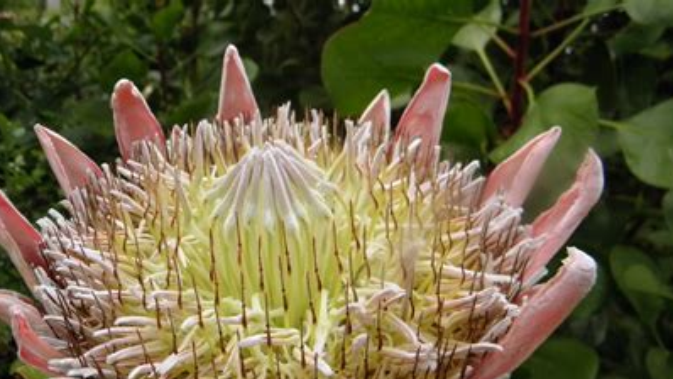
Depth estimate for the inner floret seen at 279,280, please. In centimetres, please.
35 centimetres

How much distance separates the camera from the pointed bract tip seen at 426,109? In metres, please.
0.38 metres

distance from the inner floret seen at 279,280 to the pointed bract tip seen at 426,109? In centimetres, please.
7 centimetres

